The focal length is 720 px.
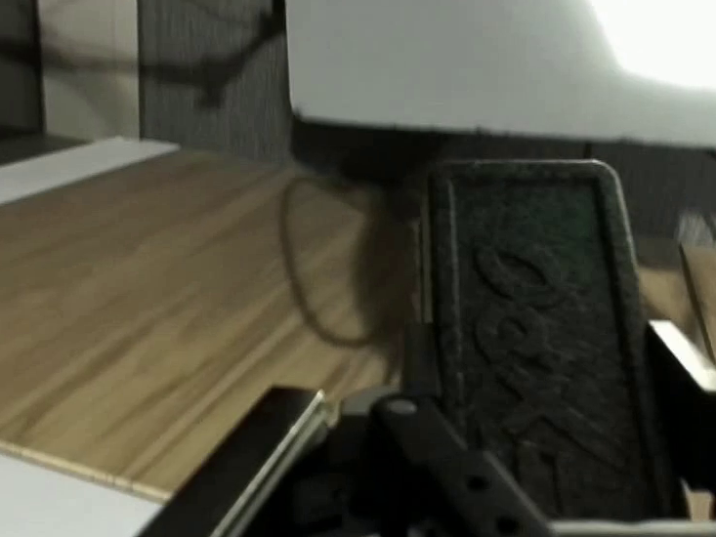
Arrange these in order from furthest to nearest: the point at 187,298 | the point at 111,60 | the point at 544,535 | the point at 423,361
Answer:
the point at 111,60, the point at 187,298, the point at 423,361, the point at 544,535

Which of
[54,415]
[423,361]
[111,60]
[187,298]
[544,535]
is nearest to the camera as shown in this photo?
[544,535]

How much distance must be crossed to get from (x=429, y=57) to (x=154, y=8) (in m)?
1.268

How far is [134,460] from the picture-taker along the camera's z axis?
1.794 ft

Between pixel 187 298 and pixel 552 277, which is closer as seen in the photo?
pixel 552 277

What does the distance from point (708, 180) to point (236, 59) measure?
2.905ft

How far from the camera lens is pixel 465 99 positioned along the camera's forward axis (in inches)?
12.02

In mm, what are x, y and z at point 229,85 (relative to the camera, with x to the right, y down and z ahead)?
(-248, -356, 1436)

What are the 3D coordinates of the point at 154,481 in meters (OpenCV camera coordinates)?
(-0.145, 0.154, 0.525)

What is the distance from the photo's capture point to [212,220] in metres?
1.091

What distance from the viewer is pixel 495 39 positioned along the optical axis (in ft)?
0.966

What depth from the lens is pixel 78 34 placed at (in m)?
1.509

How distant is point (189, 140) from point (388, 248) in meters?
0.652

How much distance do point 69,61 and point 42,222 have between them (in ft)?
2.108

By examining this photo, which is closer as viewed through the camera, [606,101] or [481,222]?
[481,222]

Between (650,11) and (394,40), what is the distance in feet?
0.341

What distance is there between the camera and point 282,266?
941 mm

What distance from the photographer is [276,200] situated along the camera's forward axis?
1218 millimetres

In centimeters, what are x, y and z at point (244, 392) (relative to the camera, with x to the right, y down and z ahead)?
(-10.0, 11.0, 64.4)

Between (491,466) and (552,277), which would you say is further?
(552,277)

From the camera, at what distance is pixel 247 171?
138.1 centimetres

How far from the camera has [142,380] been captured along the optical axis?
654 mm

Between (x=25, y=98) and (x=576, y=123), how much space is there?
1528mm
